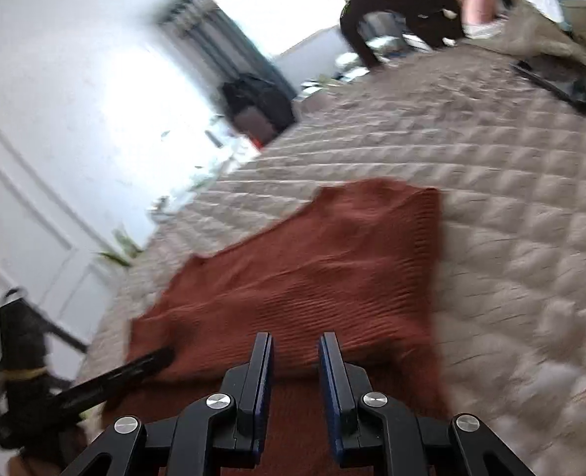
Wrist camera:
**Depth estimate for the spot at pixel (x=404, y=22), please.**
46.8 centimetres.

**what is distance of the spot at pixel (x=133, y=144) to the camera**
Close to 218.8 centimetres.

**If I'm looking through this camera, how far away is the spot at pixel (x=207, y=351)?**
It's roughly 20.5 centimetres from the lens.

**Depth-wise, which is further back, the spot at pixel (x=539, y=276) or the spot at pixel (x=446, y=274)?**
The spot at pixel (x=446, y=274) is further away.

